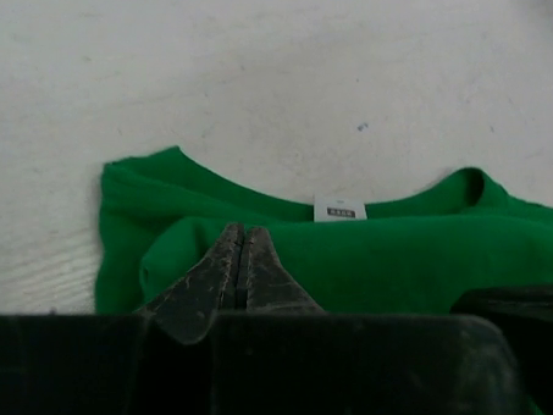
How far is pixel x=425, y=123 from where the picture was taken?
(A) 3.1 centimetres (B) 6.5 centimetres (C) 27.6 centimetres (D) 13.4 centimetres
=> (C) 27.6 centimetres
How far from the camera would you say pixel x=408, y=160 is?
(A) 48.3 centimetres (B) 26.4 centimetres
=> (B) 26.4 centimetres
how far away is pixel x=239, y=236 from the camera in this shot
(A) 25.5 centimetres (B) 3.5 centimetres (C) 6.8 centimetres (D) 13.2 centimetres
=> (D) 13.2 centimetres
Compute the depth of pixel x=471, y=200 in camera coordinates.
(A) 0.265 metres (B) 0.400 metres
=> (A) 0.265 metres
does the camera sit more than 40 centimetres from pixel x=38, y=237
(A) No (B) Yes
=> (A) No
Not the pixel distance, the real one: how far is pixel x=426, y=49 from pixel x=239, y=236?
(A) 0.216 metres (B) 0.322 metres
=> (A) 0.216 metres
